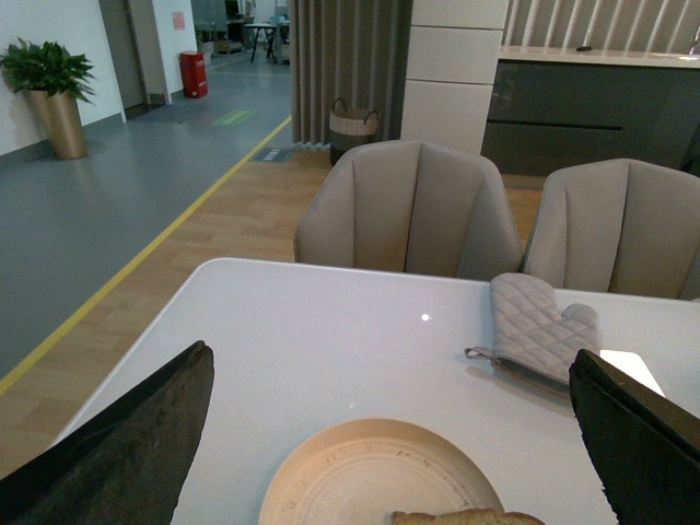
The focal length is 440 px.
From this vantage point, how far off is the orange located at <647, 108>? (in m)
Not in this picture

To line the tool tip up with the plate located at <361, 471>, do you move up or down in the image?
down

